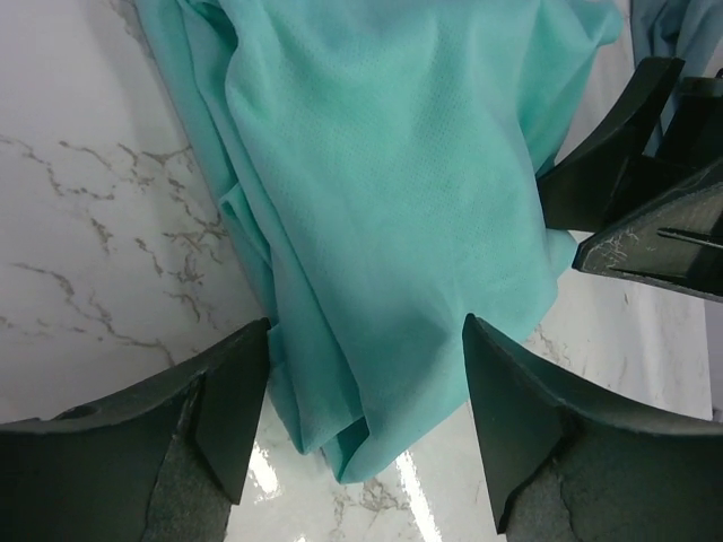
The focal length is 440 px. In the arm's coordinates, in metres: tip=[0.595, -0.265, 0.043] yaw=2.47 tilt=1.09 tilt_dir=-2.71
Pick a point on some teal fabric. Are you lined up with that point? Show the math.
Teal fabric: pixel (373, 136)
Where the gripper would land if it went straight down: (363, 328)
Gap right in the picture ~ -0.004 m
Gap up in the picture ~ 0.062 m
Picture right, in the arm's axes = (cos(yaw), sin(yaw)) = (cos(2.47), sin(2.47)) = (-0.783, 0.622)
Picture up, in the arm's axes = (-sin(yaw), cos(yaw)) = (-0.622, -0.783)
Move = gap right * picture right + gap up * picture up = -0.004 * (-0.783, 0.622) + 0.062 * (-0.622, -0.783) = (-0.035, -0.051) m
New position = tip + move = (0.595, -0.265) + (-0.035, -0.051) = (0.560, -0.316) m
Distance to move = sqrt((-0.035)**2 + (-0.051)**2) = 0.062 m
Lined up (within 0.02 m)? 0.062 >= 0.02, so no
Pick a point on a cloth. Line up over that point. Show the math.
Cloth: pixel (684, 28)
Where the gripper would land if it went straight down: (363, 328)
Gap right in the picture ~ 0.346 m
Gap up in the picture ~ 0.230 m
Picture right, in the arm's axes = (cos(yaw), sin(yaw)) = (cos(2.47), sin(2.47)) = (-0.783, 0.622)
Picture up, in the arm's axes = (-sin(yaw), cos(yaw)) = (-0.622, -0.783)
Move = gap right * picture right + gap up * picture up = 0.346 * (-0.783, 0.622) + 0.230 * (-0.622, -0.783) = (-0.414, 0.035) m
New position = tip + move = (0.595, -0.265) + (-0.414, 0.035) = (0.181, -0.230) m
Distance to move = sqrt((-0.414)**2 + 0.035**2) = 0.415 m
Lined up already (within 0.02 m)? 0.415 >= 0.02, so no
